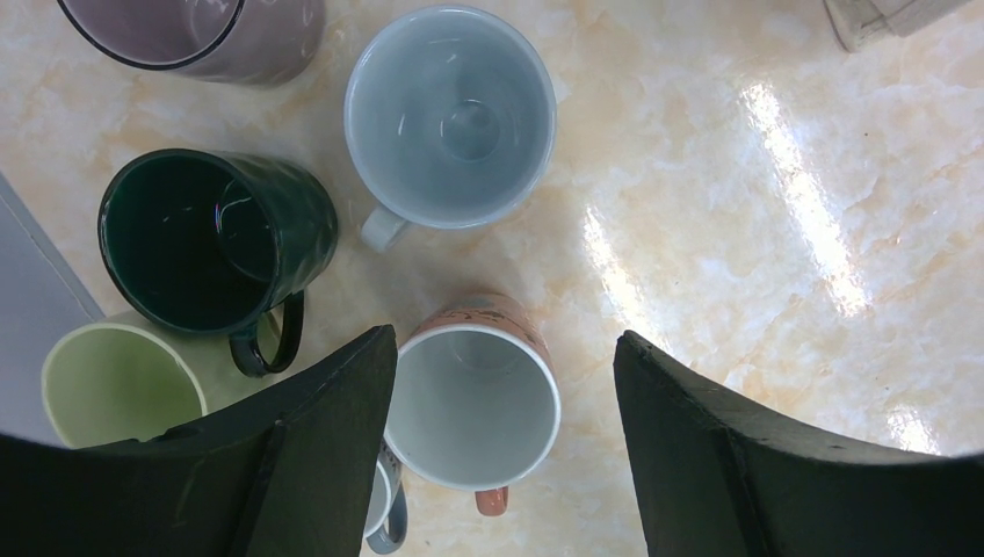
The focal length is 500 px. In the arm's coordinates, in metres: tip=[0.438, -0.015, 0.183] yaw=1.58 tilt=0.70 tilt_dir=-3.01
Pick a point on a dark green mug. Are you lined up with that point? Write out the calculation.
Dark green mug: pixel (216, 219)
Where the gripper would land if lowered straight down: (527, 264)
Error right in the image ≈ -0.189 m
Error up in the image ≈ 0.027 m
Image right, in the arm's axes = (cos(yaw), sin(yaw)) = (cos(1.58), sin(1.58)) = (-0.009, 1.000)
Image up, in the arm's axes = (-sin(yaw), cos(yaw)) = (-1.000, -0.009)
Move = error right × image right + error up × image up = -0.189 × (-0.009, 1.000) + 0.027 × (-1.000, -0.009) = (-0.025, -0.189) m
New position = tip + move = (0.438, -0.015) + (-0.025, -0.189) = (0.413, -0.204) m
Length of the move = √((-0.025)² + (-0.189)²) = 0.191 m
Lined up (within 0.02 m)? 0.191 ≥ 0.02, so no
